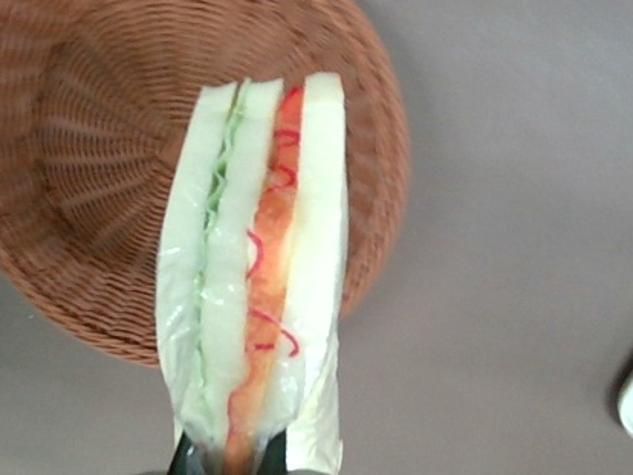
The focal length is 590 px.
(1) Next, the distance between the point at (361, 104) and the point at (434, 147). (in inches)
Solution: 2.9 in
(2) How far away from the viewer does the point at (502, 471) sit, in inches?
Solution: 19.4 in
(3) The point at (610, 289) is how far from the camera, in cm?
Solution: 43.4 cm
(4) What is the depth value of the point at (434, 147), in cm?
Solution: 41.0 cm
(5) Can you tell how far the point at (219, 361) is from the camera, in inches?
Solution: 5.5 in
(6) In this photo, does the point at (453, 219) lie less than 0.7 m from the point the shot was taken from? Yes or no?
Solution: Yes
